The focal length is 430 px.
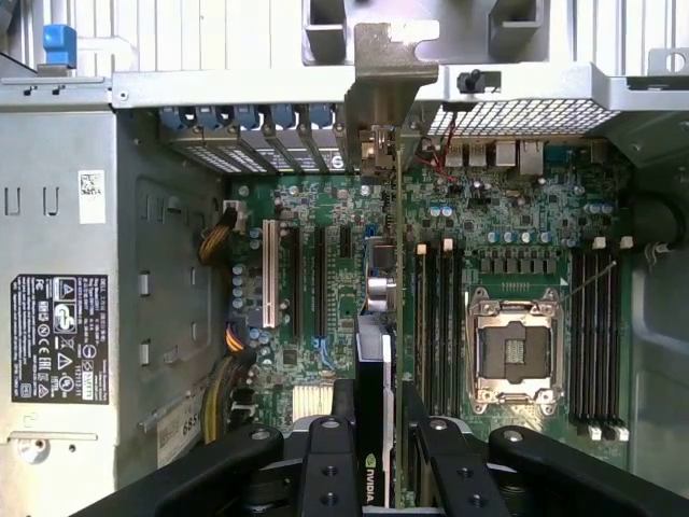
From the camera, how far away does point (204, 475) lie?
89 mm

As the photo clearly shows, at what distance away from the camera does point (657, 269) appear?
31.2cm

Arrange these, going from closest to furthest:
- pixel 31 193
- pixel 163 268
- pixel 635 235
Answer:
pixel 31 193
pixel 163 268
pixel 635 235

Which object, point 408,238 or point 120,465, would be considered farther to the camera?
point 408,238

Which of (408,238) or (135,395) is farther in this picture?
(408,238)

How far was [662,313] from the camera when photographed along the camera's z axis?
0.304 m

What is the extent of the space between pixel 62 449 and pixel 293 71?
0.218 m

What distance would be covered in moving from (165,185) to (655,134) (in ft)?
0.955

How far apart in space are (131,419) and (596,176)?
0.362m

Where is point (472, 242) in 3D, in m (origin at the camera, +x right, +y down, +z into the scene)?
(0.101, -0.016, 0.338)

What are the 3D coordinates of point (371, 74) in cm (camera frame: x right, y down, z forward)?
(0.7, -5.2, 11.8)

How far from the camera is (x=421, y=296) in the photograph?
0.339 metres

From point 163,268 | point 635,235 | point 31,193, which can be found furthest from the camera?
point 635,235

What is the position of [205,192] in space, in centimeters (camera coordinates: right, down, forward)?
(-10.3, -5.2, 31.3)

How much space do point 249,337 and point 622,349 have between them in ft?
0.977

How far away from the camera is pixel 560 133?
0.964 ft

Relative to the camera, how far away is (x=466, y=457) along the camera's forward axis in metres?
0.094

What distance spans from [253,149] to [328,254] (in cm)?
11.0

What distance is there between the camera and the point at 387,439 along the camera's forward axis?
0.440 ft

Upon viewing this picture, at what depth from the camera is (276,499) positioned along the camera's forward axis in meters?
0.102

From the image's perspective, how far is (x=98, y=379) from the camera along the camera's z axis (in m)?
0.210

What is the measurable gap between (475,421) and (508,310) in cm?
9.4
